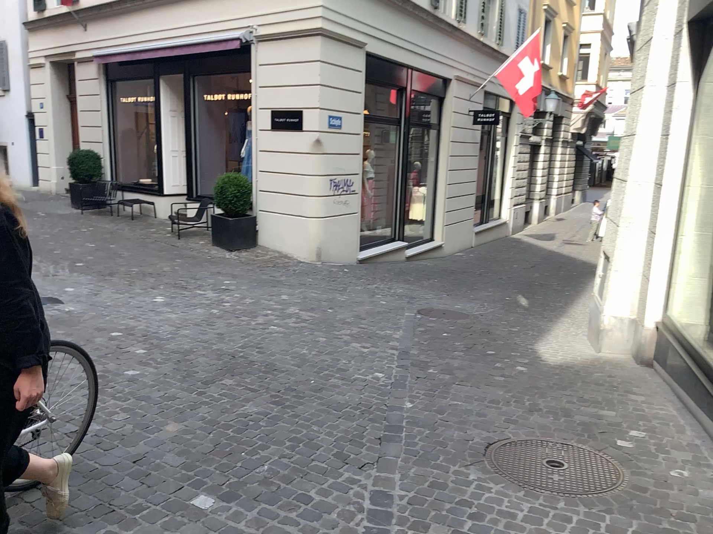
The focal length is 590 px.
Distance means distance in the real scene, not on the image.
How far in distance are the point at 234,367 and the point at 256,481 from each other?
1.80 meters

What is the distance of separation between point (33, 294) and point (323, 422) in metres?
2.22

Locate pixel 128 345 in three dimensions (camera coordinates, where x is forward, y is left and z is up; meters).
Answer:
(4.88, 1.83, -0.64)

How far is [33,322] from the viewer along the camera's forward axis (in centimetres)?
185

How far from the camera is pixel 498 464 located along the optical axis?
10.8 ft

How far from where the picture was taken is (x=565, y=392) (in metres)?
4.56

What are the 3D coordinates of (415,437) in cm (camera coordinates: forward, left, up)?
(362, -39, -104)

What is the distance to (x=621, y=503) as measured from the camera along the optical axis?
2881 millimetres

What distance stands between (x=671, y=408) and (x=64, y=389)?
13.7 ft

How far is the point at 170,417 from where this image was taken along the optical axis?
357cm

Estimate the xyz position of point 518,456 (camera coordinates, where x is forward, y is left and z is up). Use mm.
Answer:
(3396, -959, -1084)

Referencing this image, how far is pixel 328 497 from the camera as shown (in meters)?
2.81

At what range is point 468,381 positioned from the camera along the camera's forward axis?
4.75 m

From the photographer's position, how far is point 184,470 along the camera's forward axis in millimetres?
2945

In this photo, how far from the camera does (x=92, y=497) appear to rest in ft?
8.61

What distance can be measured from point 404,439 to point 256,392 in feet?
3.74
